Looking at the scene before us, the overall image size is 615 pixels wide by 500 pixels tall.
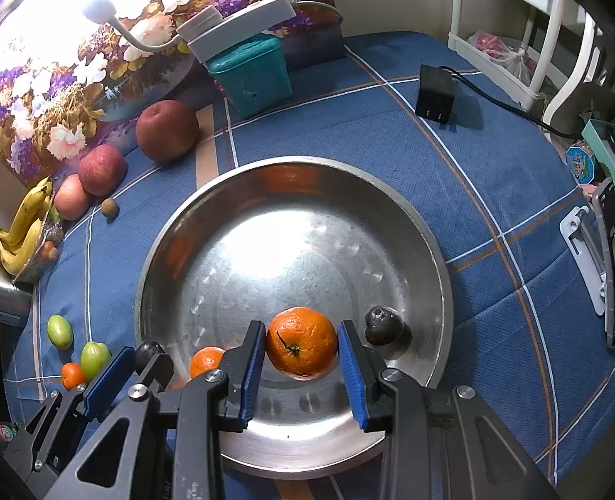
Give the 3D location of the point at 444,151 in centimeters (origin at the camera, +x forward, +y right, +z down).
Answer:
(20.7, 13.2, -9.6)

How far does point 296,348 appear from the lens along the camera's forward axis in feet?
0.349

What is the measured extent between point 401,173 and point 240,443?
9.78 inches

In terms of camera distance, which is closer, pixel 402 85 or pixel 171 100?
pixel 171 100

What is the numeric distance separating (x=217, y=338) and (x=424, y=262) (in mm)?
162

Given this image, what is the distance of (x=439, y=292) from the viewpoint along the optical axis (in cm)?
14.1

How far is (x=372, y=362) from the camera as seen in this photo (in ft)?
0.282

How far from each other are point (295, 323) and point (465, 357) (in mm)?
132

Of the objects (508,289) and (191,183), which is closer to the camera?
(508,289)

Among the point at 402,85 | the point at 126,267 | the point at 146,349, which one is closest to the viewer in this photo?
the point at 146,349

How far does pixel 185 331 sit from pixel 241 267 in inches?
2.89

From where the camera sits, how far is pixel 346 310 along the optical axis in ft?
0.576

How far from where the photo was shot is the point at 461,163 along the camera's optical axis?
0.200m

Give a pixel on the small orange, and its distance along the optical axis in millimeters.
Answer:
(206,361), 148 millimeters

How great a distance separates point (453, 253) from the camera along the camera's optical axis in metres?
0.174

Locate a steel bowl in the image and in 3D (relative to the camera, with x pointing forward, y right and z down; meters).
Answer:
(154, 268), at (0.183, -0.126, 0.014)

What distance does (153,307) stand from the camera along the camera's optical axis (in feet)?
0.582

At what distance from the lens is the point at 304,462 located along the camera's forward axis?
0.390 feet

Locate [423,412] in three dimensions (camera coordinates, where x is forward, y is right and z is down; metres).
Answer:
(0.056, 0.034, 0.045)
